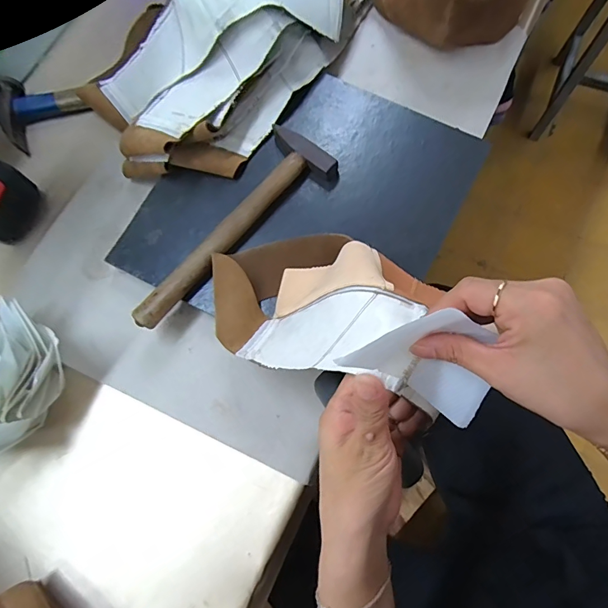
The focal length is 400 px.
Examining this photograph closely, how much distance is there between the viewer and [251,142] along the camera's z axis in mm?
466

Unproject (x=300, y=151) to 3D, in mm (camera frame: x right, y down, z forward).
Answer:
(1, -157, 442)

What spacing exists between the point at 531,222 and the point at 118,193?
1134 millimetres

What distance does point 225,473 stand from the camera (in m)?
0.390

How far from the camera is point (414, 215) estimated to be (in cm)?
42.4

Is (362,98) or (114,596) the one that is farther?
(362,98)

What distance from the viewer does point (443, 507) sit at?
1.775ft

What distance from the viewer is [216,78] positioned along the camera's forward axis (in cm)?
44.5

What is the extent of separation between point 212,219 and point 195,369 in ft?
0.530

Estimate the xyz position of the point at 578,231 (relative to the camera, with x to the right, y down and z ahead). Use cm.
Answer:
(84.0, -21.9, 115.4)

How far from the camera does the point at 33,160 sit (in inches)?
20.97

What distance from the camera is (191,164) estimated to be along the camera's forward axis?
0.453 m

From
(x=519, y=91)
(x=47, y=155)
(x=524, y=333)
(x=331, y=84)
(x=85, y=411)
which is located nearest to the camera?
(x=524, y=333)

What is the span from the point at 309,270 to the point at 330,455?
0.690 ft

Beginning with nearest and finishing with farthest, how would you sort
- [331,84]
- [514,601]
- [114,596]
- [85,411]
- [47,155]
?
[514,601] < [114,596] < [85,411] < [331,84] < [47,155]

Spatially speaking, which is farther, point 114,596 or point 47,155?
point 47,155

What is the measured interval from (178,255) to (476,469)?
42.0cm

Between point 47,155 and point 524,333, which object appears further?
point 47,155

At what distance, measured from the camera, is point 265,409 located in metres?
0.405

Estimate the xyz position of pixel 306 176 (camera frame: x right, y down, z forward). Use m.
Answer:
(0.007, -0.133, 0.445)

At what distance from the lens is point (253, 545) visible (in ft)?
1.209

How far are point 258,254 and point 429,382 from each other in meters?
0.226

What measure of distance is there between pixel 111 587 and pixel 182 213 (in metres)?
0.365
